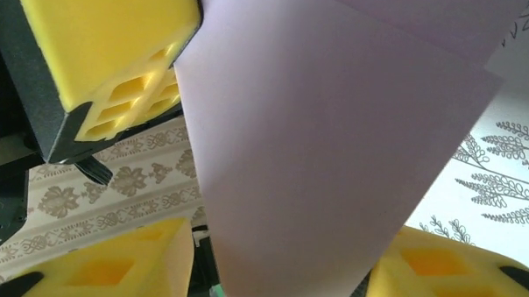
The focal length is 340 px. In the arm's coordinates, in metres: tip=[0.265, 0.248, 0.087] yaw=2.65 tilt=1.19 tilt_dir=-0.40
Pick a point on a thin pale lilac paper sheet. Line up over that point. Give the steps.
Thin pale lilac paper sheet: at (327, 116)
Spot straight below the gripper: (471, 158)
Error right in the image ≈ 0.010 m, after correcting for the viewing angle (in raw pixels, the point is left of the landing spot)
Error up in the image ≈ 0.042 m
Image right, in the arm's axes = (cos(yaw), sin(yaw)) = (cos(2.65), sin(2.65)) = (-0.882, 0.472)
Image up, in the arm's axes = (-sin(yaw), cos(yaw)) = (-0.472, -0.882)
Move = error right × image right + error up × image up = 0.010 × (-0.882, 0.472) + 0.042 × (-0.472, -0.882) = (-0.029, -0.032) m
Goal = tip + move = (0.265, 0.248) + (-0.029, -0.032) = (0.236, 0.216) m
Length of the move = √((-0.029)² + (-0.032)²) = 0.043 m
Already lined up (within 0.02 m)? 0.043 ≥ 0.02, so no
